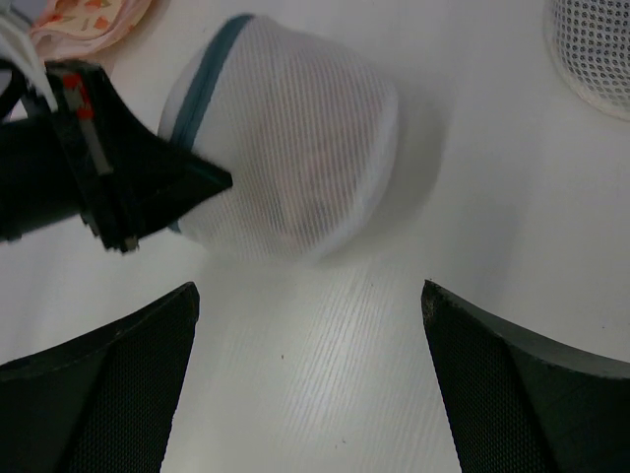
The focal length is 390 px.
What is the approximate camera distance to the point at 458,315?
0.370 ft

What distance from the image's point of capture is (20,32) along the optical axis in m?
0.173

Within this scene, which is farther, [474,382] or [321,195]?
[321,195]

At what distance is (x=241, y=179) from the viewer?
27.2 centimetres

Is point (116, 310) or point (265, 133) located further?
point (116, 310)

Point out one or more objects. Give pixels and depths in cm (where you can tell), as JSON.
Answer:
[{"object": "mesh", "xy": [300, 172]}, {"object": "bag", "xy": [295, 138], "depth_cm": 25.8}]

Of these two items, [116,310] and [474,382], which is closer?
[474,382]

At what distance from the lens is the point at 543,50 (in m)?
0.280

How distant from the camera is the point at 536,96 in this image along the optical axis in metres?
0.278

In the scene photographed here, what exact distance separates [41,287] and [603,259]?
1.912 ft

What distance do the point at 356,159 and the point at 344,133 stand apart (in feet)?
0.062

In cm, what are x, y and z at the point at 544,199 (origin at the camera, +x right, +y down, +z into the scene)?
(16.2, -2.7, 26.7)

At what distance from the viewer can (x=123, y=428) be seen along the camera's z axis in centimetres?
9.1

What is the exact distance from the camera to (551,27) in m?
0.279

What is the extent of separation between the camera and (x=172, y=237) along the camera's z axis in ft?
1.318

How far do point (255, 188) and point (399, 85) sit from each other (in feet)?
0.509

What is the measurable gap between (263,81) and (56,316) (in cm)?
40.0

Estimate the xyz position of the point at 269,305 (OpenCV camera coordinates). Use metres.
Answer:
(-0.039, 0.061, 0.345)
